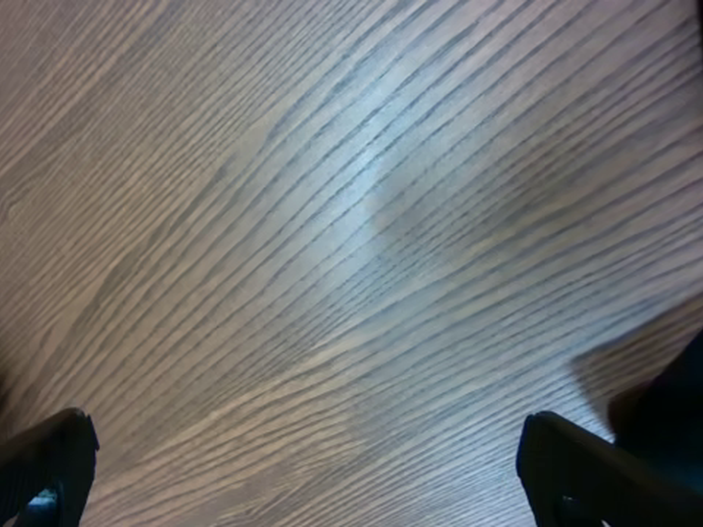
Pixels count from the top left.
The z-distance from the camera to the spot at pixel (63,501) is 7.9 cm.
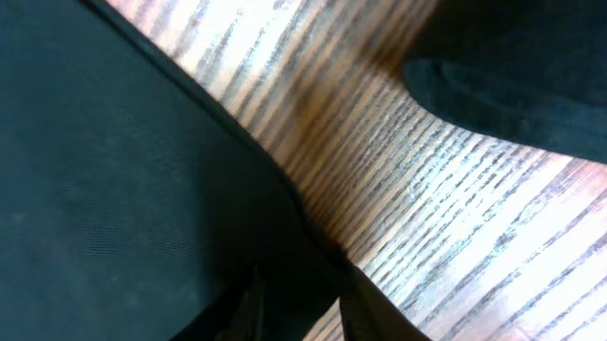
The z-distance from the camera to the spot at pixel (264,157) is 8.6 cm.
